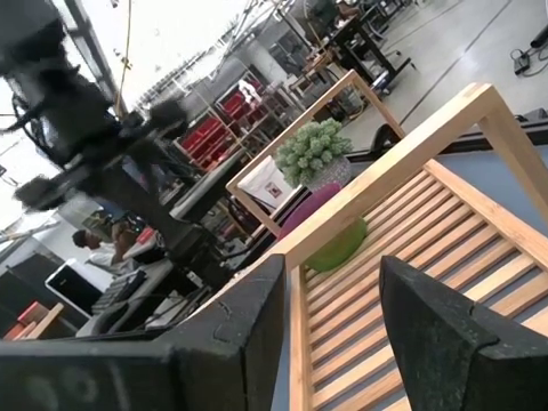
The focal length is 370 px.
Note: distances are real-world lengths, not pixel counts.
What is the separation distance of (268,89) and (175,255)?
13.612ft

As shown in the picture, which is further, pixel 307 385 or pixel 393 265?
pixel 307 385

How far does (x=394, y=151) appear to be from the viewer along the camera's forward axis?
0.557 ft

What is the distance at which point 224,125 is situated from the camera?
4.630 metres

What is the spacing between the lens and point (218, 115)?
460.4 cm

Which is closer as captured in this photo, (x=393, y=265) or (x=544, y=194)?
(x=393, y=265)

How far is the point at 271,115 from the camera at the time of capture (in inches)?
184.42

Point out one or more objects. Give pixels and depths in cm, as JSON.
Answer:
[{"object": "shelf", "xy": [445, 228], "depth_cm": 37.9}]

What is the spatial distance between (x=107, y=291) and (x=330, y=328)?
1.374 meters

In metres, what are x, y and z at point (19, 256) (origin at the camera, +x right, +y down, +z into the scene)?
(-2.642, 0.532, 4.097)

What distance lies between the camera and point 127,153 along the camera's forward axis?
0.405 meters

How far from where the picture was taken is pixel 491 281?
280mm

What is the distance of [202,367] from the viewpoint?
46mm

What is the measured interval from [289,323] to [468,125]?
372 mm

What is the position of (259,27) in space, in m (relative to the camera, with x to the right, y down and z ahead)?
(-0.158, -2.080, 4.431)

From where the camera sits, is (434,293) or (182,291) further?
(182,291)

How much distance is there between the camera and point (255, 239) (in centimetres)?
84.7

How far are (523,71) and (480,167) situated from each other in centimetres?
288.7
